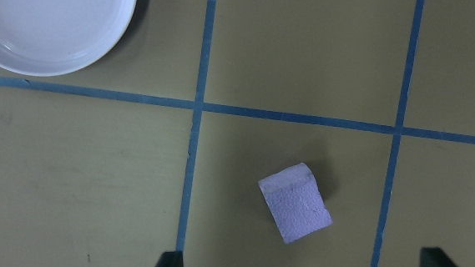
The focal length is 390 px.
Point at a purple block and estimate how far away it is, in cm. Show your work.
Location: (291, 193)
Edge pixels: (282, 171), (309, 233)
Apparent size = sqrt((309 - 282)^2 + (233 - 171)^2) = 68 px
Physical size ≈ 7.5 cm
Depth = focal length * physical size / apparent size = 390 * 7.5 / 68 = 43.0 cm
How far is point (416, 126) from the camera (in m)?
0.470
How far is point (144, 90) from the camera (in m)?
0.439
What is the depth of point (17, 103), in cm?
42.8
